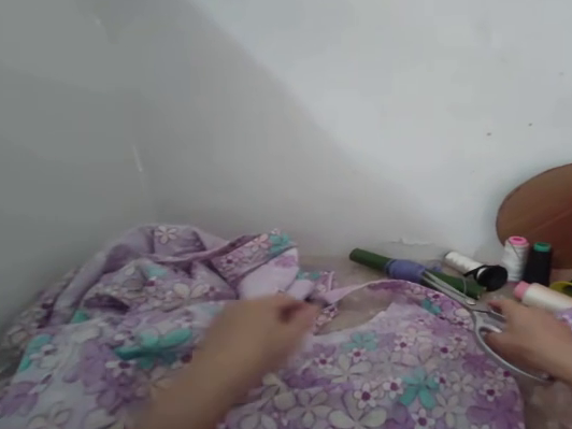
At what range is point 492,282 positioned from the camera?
0.531 meters

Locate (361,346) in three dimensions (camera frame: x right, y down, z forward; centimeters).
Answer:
(10.1, 23.5, 45.0)

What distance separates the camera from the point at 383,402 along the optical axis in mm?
330

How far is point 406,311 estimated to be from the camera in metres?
0.508

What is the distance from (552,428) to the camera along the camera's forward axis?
0.955 feet

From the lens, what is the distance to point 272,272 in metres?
0.559

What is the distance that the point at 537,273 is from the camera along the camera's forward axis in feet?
1.568

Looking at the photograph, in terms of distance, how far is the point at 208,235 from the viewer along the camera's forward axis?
2.221 feet

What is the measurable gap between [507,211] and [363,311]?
0.336 meters

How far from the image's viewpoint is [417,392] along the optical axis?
0.347 m

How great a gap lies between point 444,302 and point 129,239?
0.508 metres

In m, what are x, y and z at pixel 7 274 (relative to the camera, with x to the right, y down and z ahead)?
(-0.599, 0.176, 0.993)

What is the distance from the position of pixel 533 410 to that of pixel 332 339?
26.2 cm

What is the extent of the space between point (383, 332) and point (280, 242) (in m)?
0.259

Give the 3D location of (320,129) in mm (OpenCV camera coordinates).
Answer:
(65, -213, 637)

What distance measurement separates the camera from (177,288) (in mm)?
484
